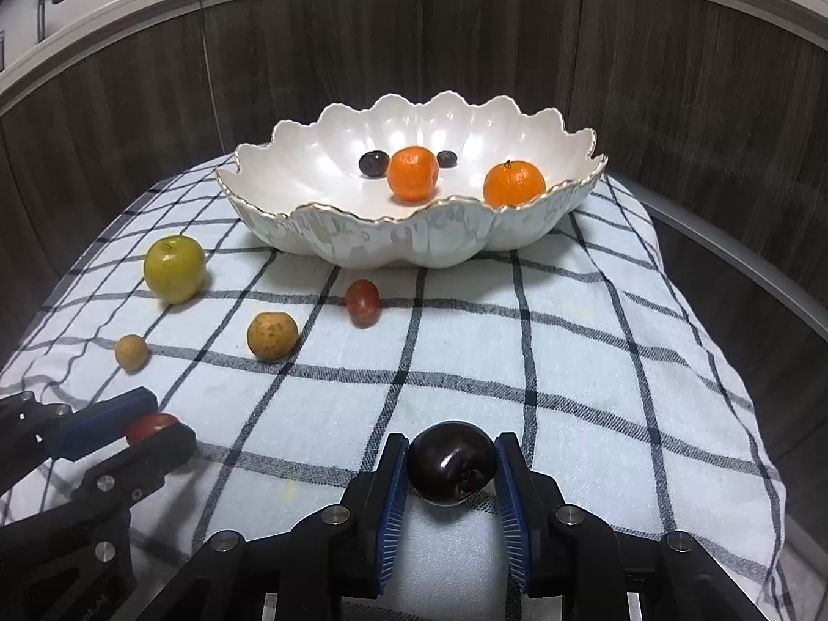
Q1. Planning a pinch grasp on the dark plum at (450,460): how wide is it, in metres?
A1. 0.028 metres

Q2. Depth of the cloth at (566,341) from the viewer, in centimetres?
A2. 18.8 centimetres

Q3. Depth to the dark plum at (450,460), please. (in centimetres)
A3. 10.5 centimetres

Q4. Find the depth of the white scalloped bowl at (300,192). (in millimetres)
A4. 292 millimetres

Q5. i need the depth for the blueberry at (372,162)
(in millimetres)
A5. 308 millimetres

